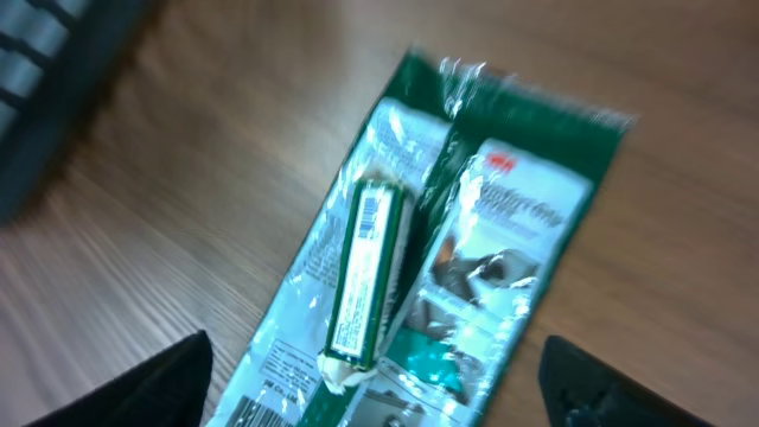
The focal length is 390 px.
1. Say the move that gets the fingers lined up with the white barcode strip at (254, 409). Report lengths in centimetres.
Left by 7.2cm / down by 12.7cm.
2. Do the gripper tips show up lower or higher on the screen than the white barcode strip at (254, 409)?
Higher.
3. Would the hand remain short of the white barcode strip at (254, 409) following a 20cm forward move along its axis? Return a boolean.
False
